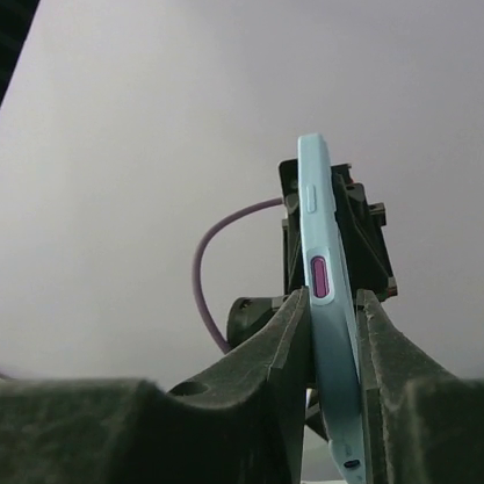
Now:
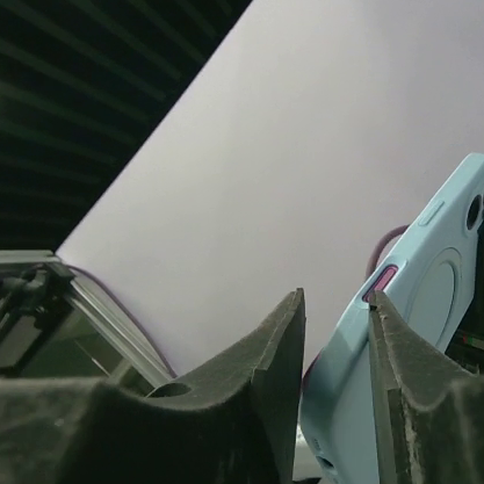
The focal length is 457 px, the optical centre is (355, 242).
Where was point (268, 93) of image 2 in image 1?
[92, 102]
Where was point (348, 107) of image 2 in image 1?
[183, 95]
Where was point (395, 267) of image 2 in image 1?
moved
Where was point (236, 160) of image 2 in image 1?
[80, 183]
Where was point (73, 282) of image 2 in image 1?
out of view
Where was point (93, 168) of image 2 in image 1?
out of view
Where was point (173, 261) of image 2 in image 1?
[46, 310]
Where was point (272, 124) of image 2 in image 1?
[107, 134]
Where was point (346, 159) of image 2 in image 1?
[198, 149]
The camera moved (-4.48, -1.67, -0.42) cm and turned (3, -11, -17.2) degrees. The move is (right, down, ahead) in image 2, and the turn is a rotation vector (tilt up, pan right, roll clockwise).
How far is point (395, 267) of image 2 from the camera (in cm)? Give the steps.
Same point in image 1: it moved, so can't triangulate
Depth: about 16.3 cm
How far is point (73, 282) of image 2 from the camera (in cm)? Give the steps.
Same point in image 1: out of view, so can't triangulate
Depth: about 79.0 cm
